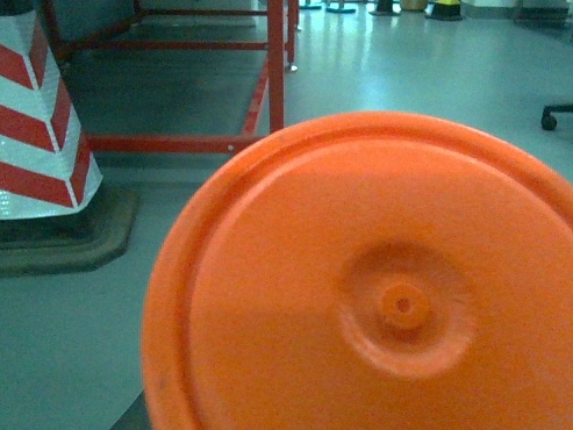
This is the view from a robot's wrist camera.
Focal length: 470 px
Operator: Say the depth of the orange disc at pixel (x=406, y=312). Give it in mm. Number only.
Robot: 68
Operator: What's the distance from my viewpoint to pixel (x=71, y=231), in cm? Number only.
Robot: 107.7
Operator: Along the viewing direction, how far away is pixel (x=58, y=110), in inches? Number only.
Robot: 40.2
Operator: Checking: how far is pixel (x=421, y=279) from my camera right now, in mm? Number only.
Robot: 70
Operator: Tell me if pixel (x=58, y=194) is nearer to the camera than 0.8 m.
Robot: no
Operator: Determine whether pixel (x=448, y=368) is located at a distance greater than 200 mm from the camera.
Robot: no
